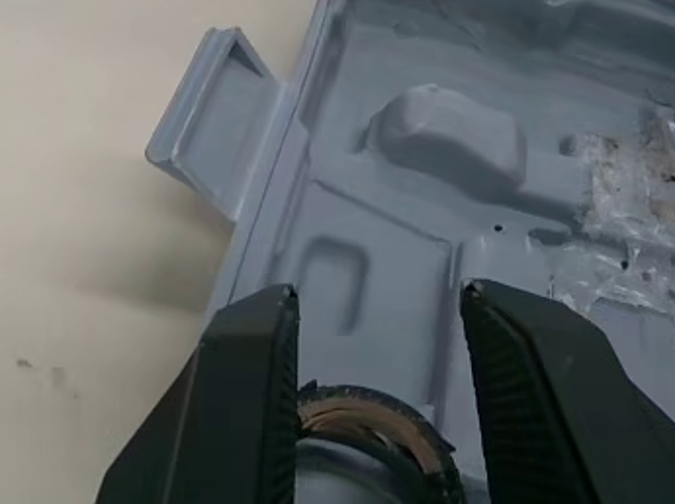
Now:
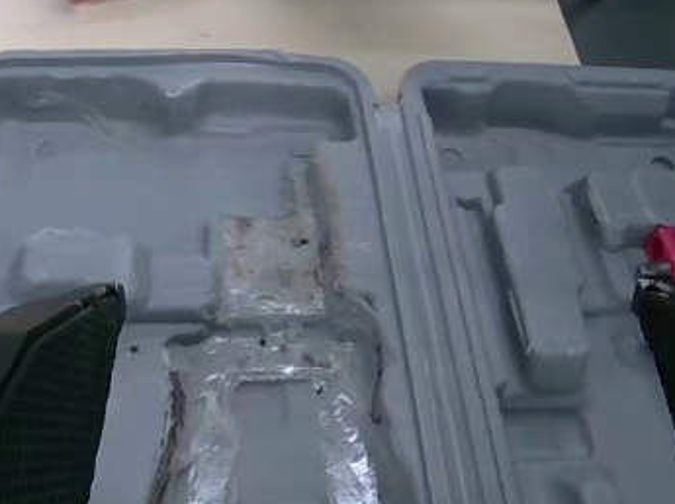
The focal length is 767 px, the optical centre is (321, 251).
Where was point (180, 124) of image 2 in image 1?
[545, 38]
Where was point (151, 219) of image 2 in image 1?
[515, 114]
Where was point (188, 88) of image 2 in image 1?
[569, 2]
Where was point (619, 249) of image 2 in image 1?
out of view
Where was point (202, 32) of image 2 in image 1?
out of view
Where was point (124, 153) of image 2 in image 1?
[486, 46]
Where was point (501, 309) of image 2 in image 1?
out of view
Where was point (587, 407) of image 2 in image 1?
out of view
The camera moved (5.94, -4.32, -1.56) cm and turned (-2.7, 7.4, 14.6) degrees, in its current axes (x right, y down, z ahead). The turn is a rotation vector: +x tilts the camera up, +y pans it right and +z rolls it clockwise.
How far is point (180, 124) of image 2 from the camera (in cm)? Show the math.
Same point in image 1: (545, 38)
Lens distortion: small
With the camera's turn undone = (545, 38) rotated by (2.7, -7.4, -14.6) degrees = (380, -33)
Disparity in x = 380 - 180 = 200 px
Pixels from centre = 380 - 321 = 59 px
Depth = (focal length · move right - pixels from centre · move ahead) / disparity = (767 · 5.94 - 59 · (-1.56)) / 200 = (4555.98 - (-92.04)) / 200 = 4648.02 / 200 = 23.2 cm
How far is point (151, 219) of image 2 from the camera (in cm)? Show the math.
Same point in image 1: (515, 114)
Lens distortion: small
With the camera's turn undone = (515, 114) rotated by (2.7, -7.4, -14.6) degrees = (370, 48)
Disparity in x = 370 - 151 = 219 px
Pixels from centre = 370 - 321 = 49 px
Depth = (focal length · move right - pixels from centre · move ahead) / disparity = (767 · 5.94 - 49 · (-1.56)) / 219 = (4555.98 - (-76.44)) / 219 = 4632.42 / 219 = 21.2 cm
